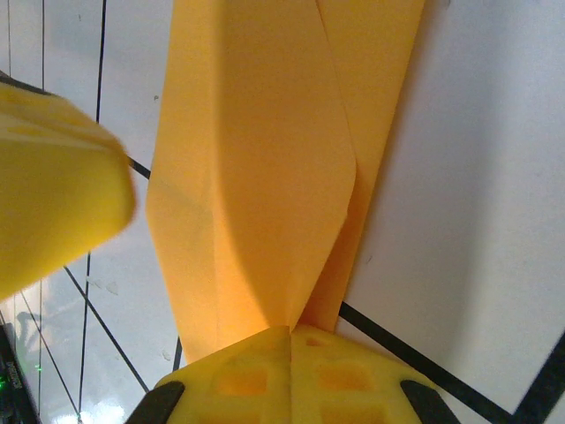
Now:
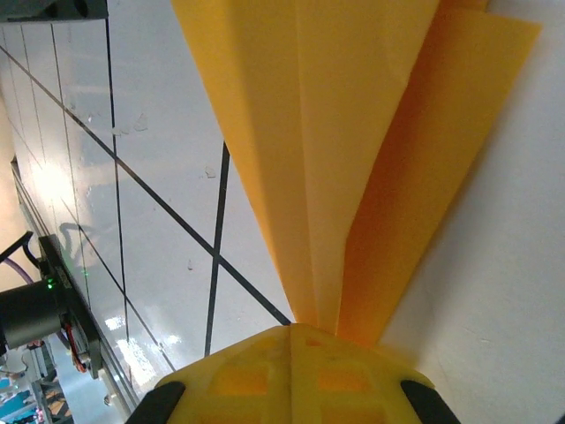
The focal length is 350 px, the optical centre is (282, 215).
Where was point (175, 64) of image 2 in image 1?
[144, 265]
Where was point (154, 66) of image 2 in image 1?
[127, 255]
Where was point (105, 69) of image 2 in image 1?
hidden
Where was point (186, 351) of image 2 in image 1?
out of view
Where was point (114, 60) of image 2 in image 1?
hidden
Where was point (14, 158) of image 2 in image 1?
out of view
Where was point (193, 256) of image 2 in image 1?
hidden
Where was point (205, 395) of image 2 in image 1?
on the gripper
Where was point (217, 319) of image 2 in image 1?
out of view
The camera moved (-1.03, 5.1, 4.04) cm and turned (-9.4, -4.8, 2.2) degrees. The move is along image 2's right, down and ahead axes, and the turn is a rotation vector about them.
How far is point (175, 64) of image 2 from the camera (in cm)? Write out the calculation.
In image 1: (144, 265)
Lens distortion: small
Without the rotation = (144, 265) rotated by (9.4, 4.8, -2.2) degrees = (179, 211)
Shift in y = 211 - 64 = 147 px
Pixels from centre = 211 - 215 = -4 px
Depth = (focal length * move down - pixels from centre * move ahead) / shift = (350 * 5.1 - (-4) * 4.04) / 147 = (1785 - (-16.16)) / 147 = 1801.16 / 147 = 12.3 cm
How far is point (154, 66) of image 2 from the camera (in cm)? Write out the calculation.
In image 1: (127, 255)
Lens distortion: small
Without the rotation = (127, 255) rotated by (9.4, 4.8, -2.2) degrees = (162, 202)
Shift in y = 202 - 66 = 136 px
Pixels from centre = 202 - 215 = -13 px
Depth = (focal length * move down - pixels from centre * move ahead) / shift = (350 * 5.1 - (-13) * 4.04) / 136 = (1785 - (-52.52)) / 136 = 1837.52 / 136 = 13.5 cm
